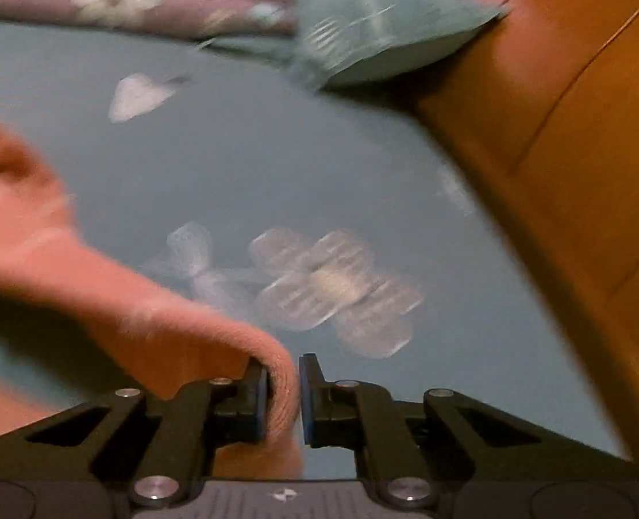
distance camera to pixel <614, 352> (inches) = 15.8
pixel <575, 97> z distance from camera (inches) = 20.0
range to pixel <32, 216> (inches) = 9.6
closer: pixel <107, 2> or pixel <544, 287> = pixel <544, 287>
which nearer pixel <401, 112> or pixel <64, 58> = pixel <64, 58>
